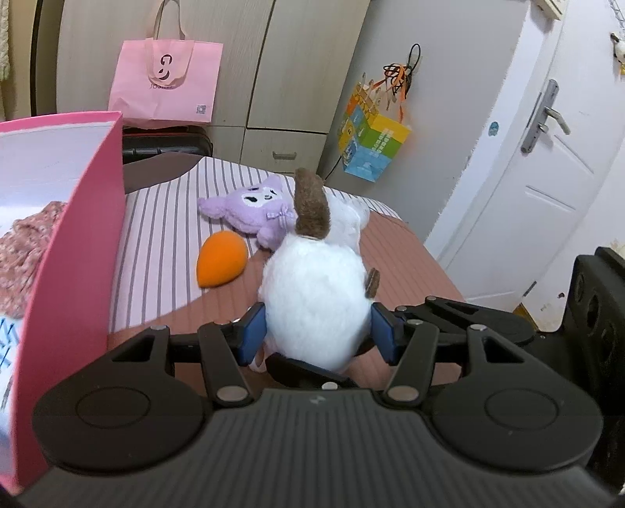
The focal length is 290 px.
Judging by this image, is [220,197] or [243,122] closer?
[220,197]

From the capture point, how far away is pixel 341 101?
106.3cm

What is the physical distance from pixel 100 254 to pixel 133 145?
66.9 cm

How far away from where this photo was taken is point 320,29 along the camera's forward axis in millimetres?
820

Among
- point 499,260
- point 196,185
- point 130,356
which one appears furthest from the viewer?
point 499,260

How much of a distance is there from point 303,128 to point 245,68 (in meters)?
0.343

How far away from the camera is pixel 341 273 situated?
15.3 centimetres

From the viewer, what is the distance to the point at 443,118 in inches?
24.59

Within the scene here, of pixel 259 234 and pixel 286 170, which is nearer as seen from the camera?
pixel 259 234

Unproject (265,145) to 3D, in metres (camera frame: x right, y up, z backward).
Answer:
(-0.192, 0.368, -1.062)

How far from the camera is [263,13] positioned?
0.709m

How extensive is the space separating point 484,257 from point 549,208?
0.332 metres

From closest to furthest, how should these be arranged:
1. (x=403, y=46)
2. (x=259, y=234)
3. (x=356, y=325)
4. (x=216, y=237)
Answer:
1. (x=356, y=325)
2. (x=216, y=237)
3. (x=259, y=234)
4. (x=403, y=46)

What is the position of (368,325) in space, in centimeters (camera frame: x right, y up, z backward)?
(2.8, -4.5, -15.0)

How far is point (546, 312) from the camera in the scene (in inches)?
44.41

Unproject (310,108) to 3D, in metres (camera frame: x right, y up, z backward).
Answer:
(-0.020, 0.505, -1.031)

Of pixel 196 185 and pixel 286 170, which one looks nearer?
pixel 196 185

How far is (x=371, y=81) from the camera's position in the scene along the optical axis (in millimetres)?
803

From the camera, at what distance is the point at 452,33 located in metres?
0.551

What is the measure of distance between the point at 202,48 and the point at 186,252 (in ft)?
2.366

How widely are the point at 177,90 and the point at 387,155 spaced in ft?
2.014

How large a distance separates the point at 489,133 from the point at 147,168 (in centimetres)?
66.7

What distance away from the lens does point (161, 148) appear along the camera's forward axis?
691mm
